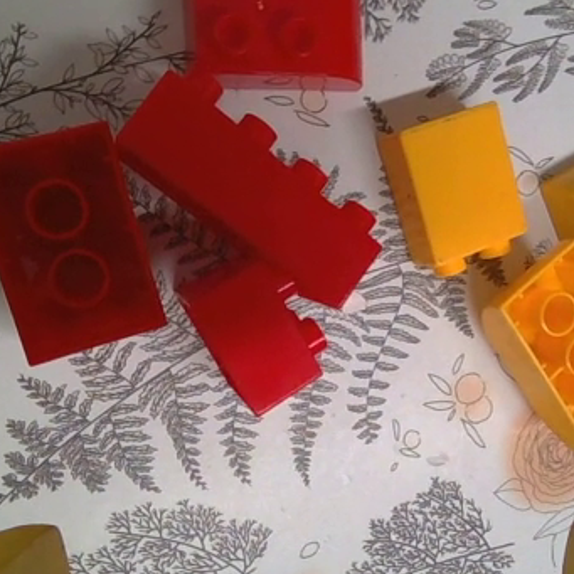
Seen from the wrist camera, if a straight sideways move brings the gripper against the orange lego at (558, 334), which side of the orange lego at (558, 334), left or right, gets touched?
Left.

Which way would a fan aimed from the studded red lego at (49, 192) at the orange lego at (558, 334) push the air, right or left as seen by the camera?
Right.

In a left-to-right scan of the image, is the studded red lego at (49, 192) met after or before the midpoint?
Before.

